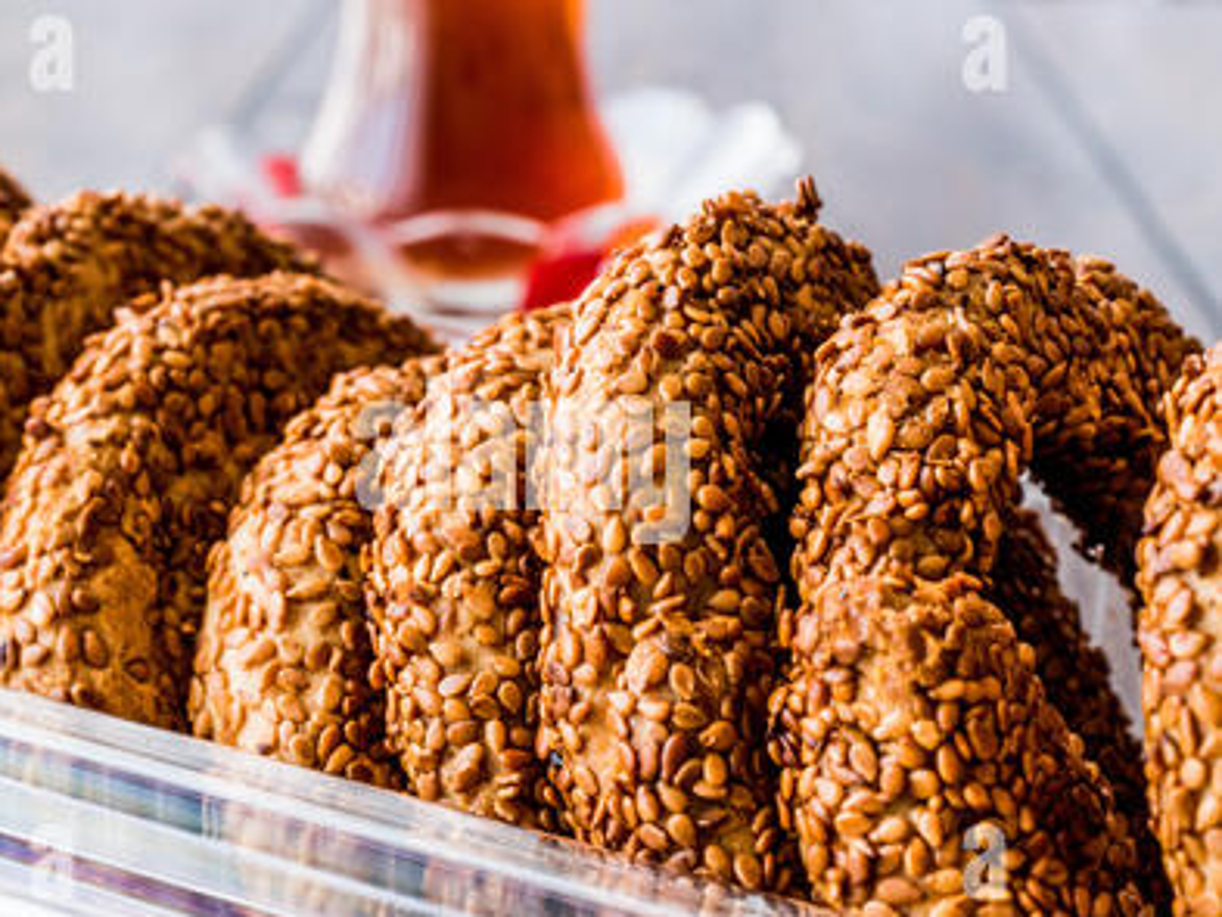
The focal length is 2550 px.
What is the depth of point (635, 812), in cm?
24.0
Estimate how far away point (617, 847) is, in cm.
24.2
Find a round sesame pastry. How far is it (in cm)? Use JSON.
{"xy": [679, 533], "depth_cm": 24.1}
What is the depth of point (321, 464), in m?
0.272
